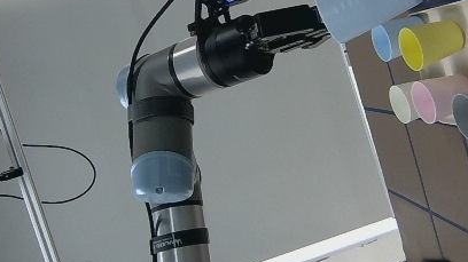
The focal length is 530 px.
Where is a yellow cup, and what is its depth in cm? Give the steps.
Location: (424, 44)
Edges: (426, 24), (438, 61)
Size in the image = sqrt((438 - 426)**2 + (61 - 24)**2) = 39 px
Real size ~ 6.5 cm
Distance = focal length * real size / size in the image = 530 * 6.5 / 39 = 88.3 cm
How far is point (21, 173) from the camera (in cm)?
139.5
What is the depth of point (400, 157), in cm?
131.3
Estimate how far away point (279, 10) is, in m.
0.569
